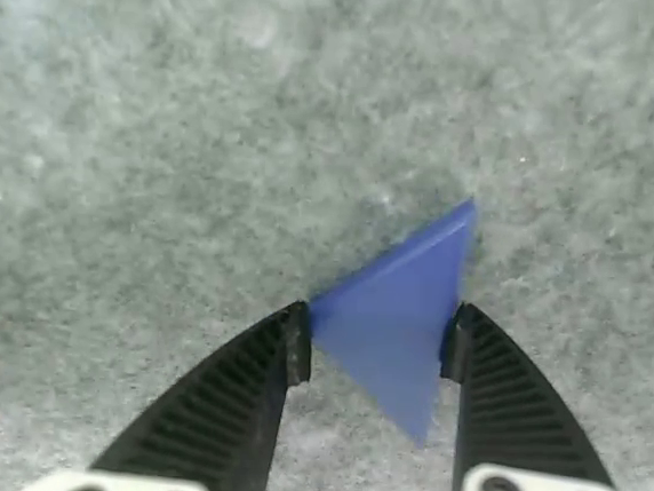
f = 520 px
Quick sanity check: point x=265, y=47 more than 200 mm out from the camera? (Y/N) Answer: N
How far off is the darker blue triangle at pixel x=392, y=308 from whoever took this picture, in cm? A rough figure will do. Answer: I'd estimate 13 cm.
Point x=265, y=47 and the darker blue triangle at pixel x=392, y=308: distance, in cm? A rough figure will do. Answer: My estimate is 7 cm.
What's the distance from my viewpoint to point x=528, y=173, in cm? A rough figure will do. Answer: About 11 cm.
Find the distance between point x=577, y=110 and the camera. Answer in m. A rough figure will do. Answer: Around 0.11 m.
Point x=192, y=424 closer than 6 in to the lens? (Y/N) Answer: Y
